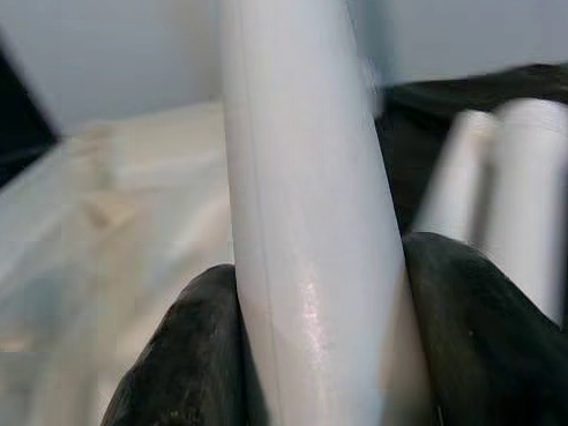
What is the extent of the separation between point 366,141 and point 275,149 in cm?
2.0

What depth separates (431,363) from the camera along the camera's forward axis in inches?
2.96

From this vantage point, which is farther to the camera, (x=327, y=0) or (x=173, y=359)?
(x=327, y=0)

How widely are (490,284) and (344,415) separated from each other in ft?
0.094

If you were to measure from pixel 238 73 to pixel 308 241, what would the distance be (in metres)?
0.050

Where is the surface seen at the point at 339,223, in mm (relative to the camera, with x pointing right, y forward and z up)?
(10, 85, -2)

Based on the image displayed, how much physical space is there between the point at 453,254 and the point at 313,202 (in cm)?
2.6

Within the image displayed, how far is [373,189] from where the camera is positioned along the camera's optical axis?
9.3 cm

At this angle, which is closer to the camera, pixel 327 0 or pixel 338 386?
pixel 338 386

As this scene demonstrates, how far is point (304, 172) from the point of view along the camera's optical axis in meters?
0.091

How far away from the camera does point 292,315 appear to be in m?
0.077

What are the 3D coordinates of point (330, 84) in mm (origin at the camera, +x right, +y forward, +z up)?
(10, 104, 28)

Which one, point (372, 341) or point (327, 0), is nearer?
point (372, 341)

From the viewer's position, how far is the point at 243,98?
0.107 m

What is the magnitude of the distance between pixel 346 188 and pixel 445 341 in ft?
0.109

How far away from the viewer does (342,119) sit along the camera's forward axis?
0.100m

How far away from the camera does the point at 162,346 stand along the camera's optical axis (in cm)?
6.6

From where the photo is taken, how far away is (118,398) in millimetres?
62

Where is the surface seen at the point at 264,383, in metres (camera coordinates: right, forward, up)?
(-0.003, 0.075, -0.027)

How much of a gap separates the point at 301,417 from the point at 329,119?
5.8 cm

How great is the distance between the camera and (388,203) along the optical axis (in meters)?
0.096
